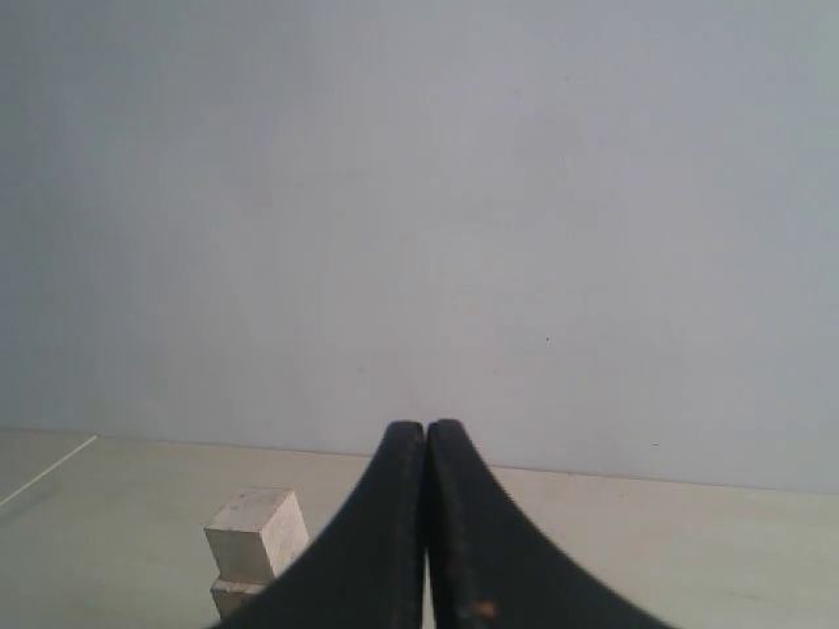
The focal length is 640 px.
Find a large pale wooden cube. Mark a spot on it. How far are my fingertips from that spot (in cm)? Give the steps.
Where the fingertips would meet: at (425, 470), depth ≈ 12.0 cm
Large pale wooden cube: at (257, 533), depth ≈ 36.2 cm
Ahead = object depth - fingertip depth = 36.2 - 12.0 = 24.2 cm
Right of the fingertips ≈ -9.0 cm
Down from the fingertips ≈ 10.3 cm
Distance = sqrt(ahead^2 + right^2 + down^2) = sqrt(24.2^2 + (-9.0)^2 + 10.3^2) = 27.8 cm
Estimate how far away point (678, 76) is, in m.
0.520
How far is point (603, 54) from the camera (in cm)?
53.4
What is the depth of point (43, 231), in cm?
86.0
